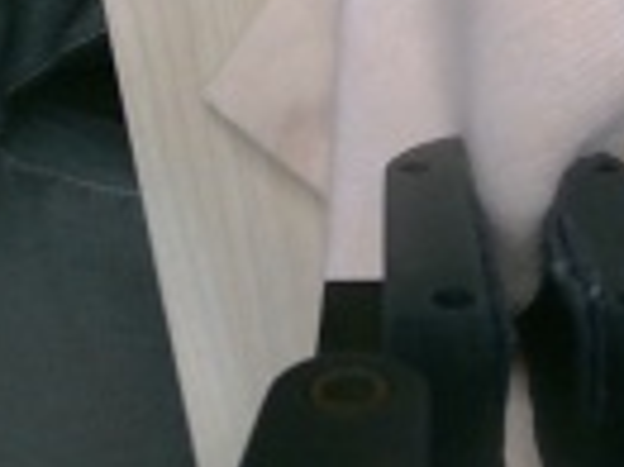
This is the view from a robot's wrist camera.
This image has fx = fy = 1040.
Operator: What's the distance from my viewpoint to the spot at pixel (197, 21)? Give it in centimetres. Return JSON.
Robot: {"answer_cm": 26.5}
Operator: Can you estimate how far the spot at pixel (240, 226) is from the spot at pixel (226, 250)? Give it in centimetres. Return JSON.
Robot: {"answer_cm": 0.7}
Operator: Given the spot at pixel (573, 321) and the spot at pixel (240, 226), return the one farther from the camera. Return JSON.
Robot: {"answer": "spot at pixel (240, 226)"}
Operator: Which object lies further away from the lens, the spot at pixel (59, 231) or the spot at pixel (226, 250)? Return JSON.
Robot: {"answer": "spot at pixel (59, 231)"}
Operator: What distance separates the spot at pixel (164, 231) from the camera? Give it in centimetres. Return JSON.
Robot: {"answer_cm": 27.4}
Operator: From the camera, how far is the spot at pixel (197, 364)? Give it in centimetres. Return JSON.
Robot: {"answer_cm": 27.6}
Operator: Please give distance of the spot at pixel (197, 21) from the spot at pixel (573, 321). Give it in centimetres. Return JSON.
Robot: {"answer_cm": 19.9}
